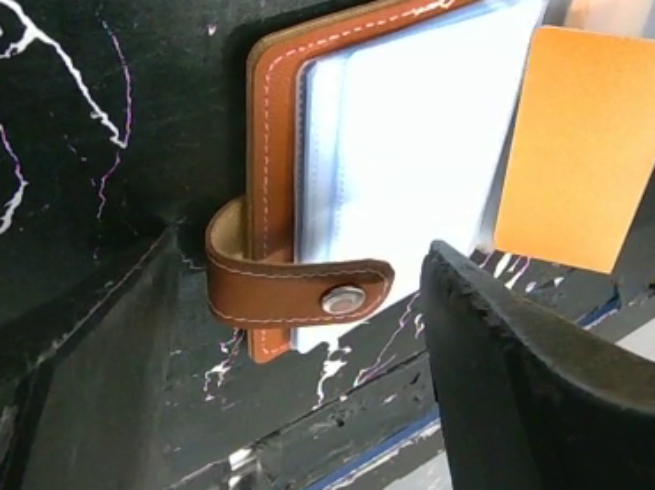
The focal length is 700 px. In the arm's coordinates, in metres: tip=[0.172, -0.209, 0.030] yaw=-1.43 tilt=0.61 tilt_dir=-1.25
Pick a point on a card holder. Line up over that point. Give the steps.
Card holder: at (268, 296)
Going straight down, the gripper lands at: (295, 248)
Gap right in the picture ≈ -0.011 m
Gap up in the picture ≈ -0.001 m
Picture right, in the arm's axes = (cos(yaw), sin(yaw)) = (cos(-1.43), sin(-1.43)) = (0.140, -0.990)
Picture up, in the arm's axes = (-sin(yaw), cos(yaw)) = (0.990, 0.140)
Move = gap right * picture right + gap up * picture up = -0.011 * (0.140, -0.990) + (-0.001) * (0.990, 0.140) = (-0.003, 0.011) m
Goal = tip + move = (0.172, -0.209) + (-0.003, 0.011) = (0.169, -0.198) m
Distance to move = sqrt((-0.003)^2 + 0.011^2) = 0.011 m
Lined up already (within 0.02 m)? 0.011 < 0.02, so yes
